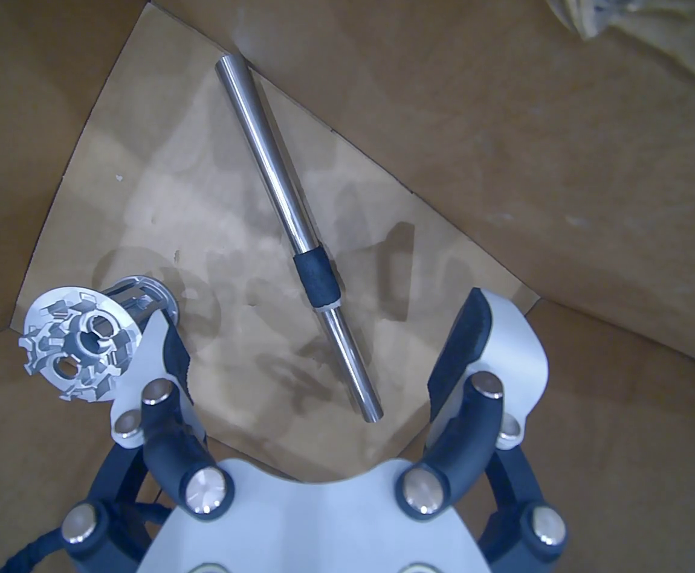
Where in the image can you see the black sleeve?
(315, 279)
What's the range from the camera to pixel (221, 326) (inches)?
7.2 inches
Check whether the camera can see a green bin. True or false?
false
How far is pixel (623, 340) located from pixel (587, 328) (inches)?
0.8 inches
